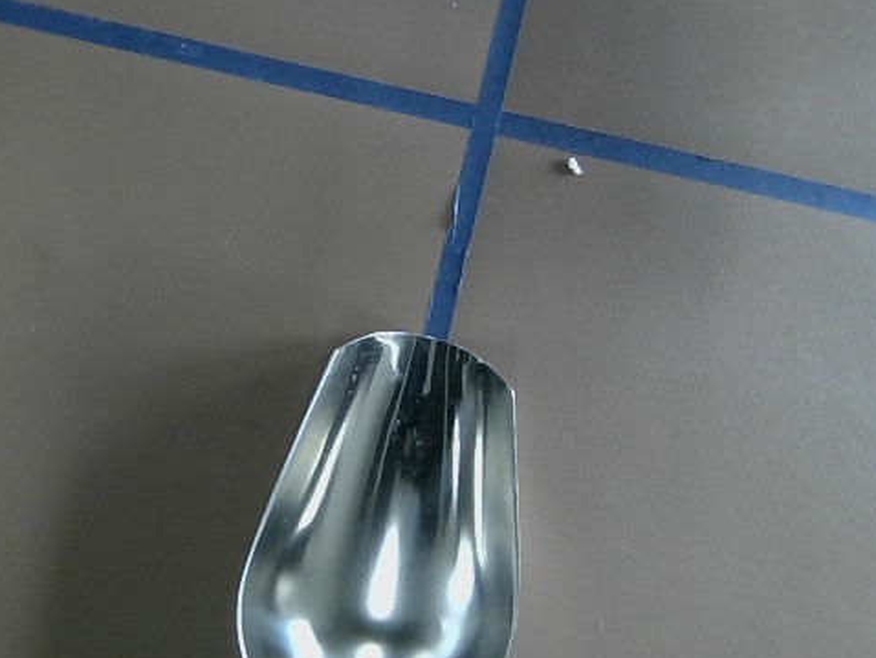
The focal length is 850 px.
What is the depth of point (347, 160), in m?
0.339
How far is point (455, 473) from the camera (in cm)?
32.0
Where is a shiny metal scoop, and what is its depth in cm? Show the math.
Location: (383, 565)
Edge pixels: (251, 550), (517, 550)
Size in pixels = 517 - 251 = 266 px
True size ≈ 9.8 cm
Distance from the camera = focal length × true size / size in pixels = 850 × 9.8 / 266 = 31.3 cm
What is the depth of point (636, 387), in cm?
33.9
